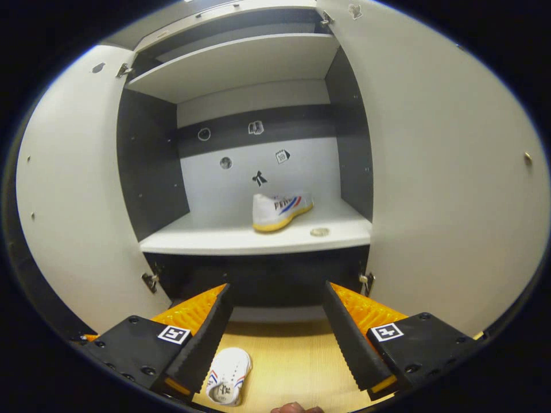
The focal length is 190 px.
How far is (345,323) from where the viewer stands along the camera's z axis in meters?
0.079

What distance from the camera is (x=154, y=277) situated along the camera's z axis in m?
0.304

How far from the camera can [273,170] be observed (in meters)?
0.507

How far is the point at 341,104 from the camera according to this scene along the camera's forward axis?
341 millimetres

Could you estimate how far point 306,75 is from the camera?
38.0cm

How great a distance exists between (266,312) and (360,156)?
404 mm

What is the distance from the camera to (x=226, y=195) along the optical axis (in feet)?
1.774

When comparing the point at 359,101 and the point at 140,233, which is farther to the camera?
the point at 140,233

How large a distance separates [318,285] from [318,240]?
205mm

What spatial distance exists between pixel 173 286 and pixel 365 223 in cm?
47.1

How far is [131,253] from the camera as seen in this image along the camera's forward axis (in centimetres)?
26.7

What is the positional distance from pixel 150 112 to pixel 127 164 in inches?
7.56

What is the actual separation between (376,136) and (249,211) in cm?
38.5

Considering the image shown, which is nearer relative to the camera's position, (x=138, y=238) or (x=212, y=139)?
(x=138, y=238)

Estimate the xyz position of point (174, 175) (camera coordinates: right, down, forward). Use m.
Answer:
(-0.304, -0.108, 0.481)

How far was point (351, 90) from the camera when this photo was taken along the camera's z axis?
0.255m

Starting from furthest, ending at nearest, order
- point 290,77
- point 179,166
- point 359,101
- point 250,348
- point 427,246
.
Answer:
point 179,166 > point 290,77 > point 250,348 > point 359,101 > point 427,246

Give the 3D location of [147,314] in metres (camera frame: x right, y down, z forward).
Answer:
(-0.272, 0.255, 0.246)

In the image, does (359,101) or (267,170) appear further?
(267,170)

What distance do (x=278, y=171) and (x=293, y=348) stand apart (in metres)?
0.531

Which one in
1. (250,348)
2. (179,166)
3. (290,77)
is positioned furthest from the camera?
(179,166)

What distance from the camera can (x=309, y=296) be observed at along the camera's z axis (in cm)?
35.8

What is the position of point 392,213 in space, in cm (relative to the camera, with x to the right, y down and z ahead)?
(15.4, 1.0, 20.5)
